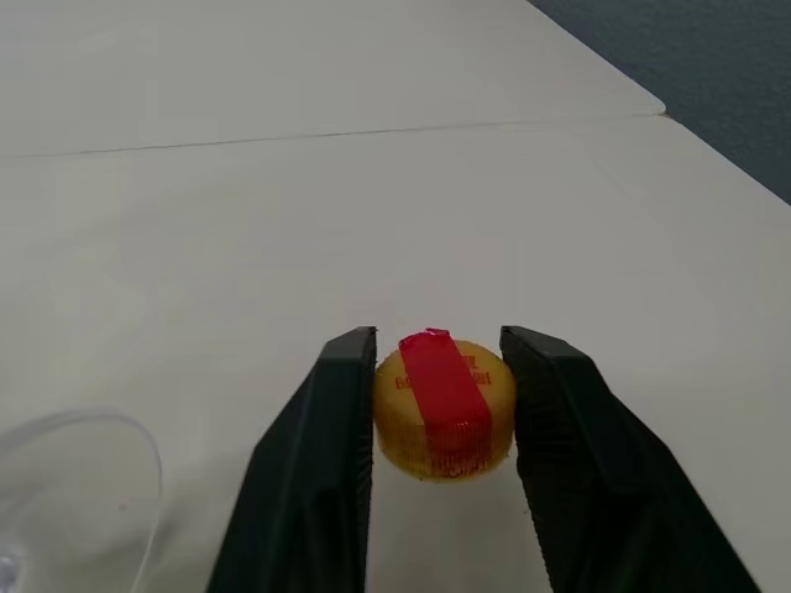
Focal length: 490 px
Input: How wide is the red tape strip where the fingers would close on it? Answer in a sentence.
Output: The span of the red tape strip from edge to edge is 1.0 cm.
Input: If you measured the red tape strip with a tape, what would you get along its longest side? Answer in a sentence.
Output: The real-world length of the red tape strip comes to approximately 2.7 cm.
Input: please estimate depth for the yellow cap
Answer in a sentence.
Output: The distance between the camera and the yellow cap comes out to 7.7 cm.
